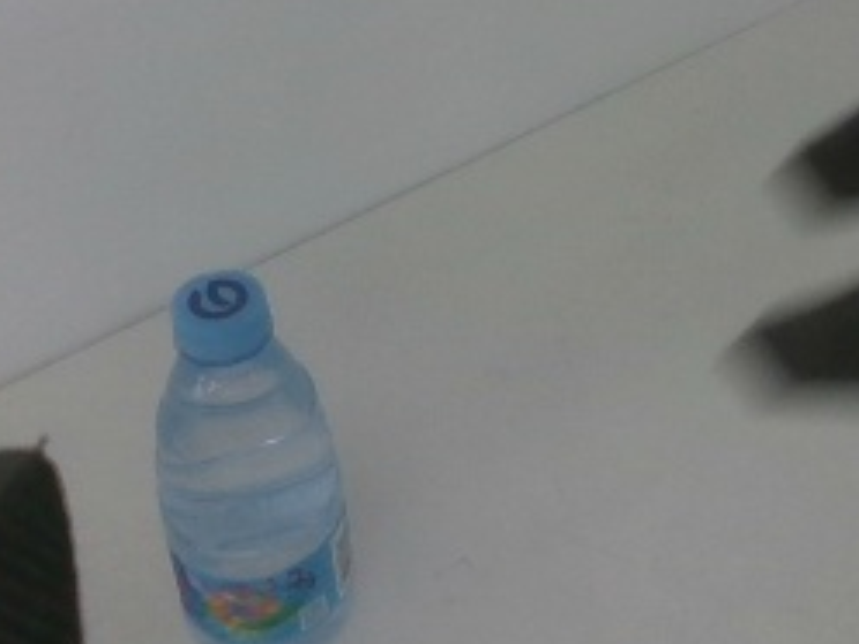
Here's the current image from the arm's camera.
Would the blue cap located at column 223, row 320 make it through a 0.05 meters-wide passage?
yes

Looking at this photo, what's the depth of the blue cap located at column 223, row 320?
493 millimeters

